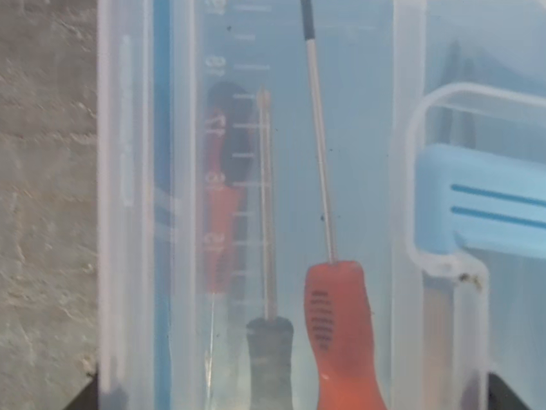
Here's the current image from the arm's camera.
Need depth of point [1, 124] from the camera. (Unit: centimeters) Approx. 24.1 centimeters.
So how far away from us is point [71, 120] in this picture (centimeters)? Approx. 23.5 centimeters.
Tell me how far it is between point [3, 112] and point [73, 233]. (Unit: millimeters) Approx. 75 millimeters.
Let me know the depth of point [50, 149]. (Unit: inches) Approx. 9.4 inches.
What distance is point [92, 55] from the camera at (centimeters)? Approx. 23.0 centimeters.
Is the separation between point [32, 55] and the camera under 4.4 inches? No.
